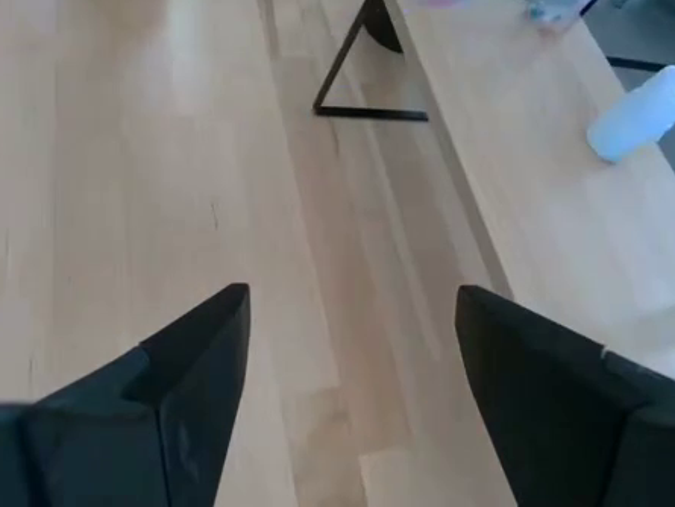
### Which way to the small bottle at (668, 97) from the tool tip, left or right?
right

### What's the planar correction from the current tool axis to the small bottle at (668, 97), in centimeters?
21 right and 3 up

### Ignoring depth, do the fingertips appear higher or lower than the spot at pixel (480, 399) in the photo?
higher

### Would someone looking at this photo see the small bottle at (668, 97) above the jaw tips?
yes

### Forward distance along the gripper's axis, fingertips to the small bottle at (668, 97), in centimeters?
21

